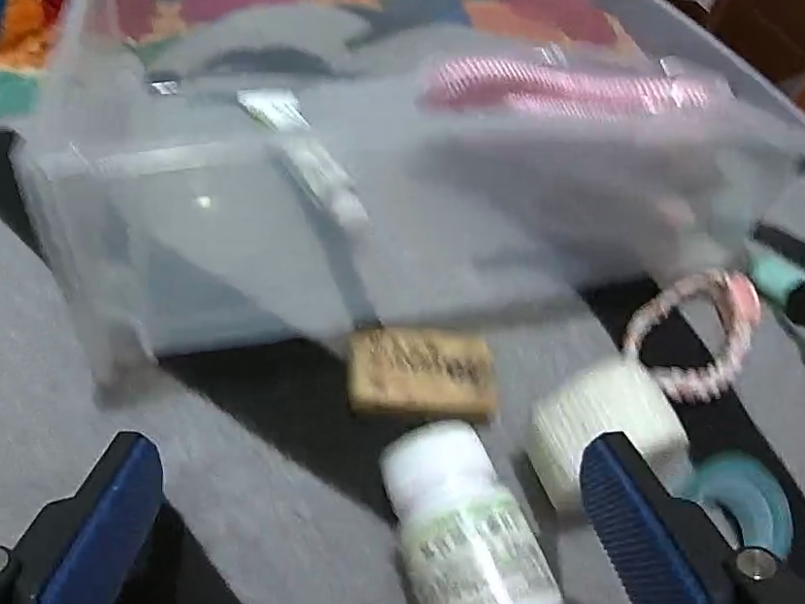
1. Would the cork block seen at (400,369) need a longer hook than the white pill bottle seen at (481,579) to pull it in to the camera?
yes
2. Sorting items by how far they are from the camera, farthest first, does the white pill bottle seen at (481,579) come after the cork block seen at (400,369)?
yes
